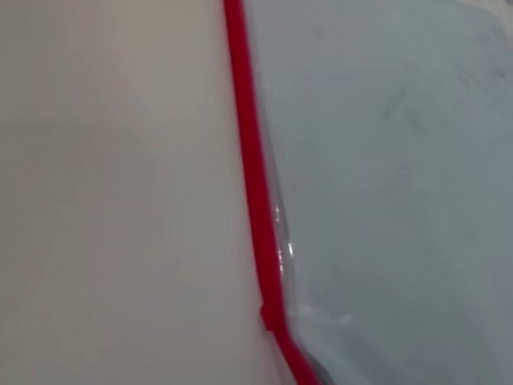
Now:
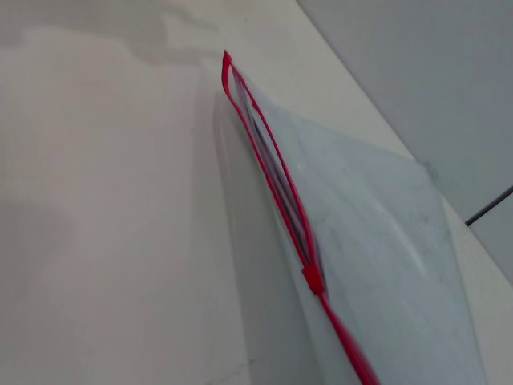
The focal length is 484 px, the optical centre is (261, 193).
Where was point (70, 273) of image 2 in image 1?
[150, 101]
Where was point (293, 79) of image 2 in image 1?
out of view
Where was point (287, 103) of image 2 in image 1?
out of view
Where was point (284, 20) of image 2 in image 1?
out of view
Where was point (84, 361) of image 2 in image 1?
[170, 184]
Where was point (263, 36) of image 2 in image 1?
out of view
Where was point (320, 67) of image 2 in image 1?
out of view
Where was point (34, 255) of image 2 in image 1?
[111, 81]
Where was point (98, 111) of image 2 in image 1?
out of view
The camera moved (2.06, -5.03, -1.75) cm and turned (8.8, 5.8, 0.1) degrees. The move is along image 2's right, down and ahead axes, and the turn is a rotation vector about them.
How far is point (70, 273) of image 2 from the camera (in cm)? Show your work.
Same point in image 1: (150, 101)
Lens distortion: small
Without the rotation = (150, 101) rotated by (-8.8, -5.8, -0.1) degrees = (99, 175)
Shift in y = 175 - 273 = -98 px
Pixels from centre = 175 - 193 = -18 px
Depth = (focal length * move down - pixels from centre * move ahead) / shift = (484 * (-5.03) - (-18) * (-1.75)) / (-98) = (-2434.52 - 31.5) / (-98) = -2466.02 / (-98) = 25.2 cm
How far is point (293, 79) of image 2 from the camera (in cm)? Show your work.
Same point in image 1: out of view, so can't triangulate
Depth ≈ 44.9 cm
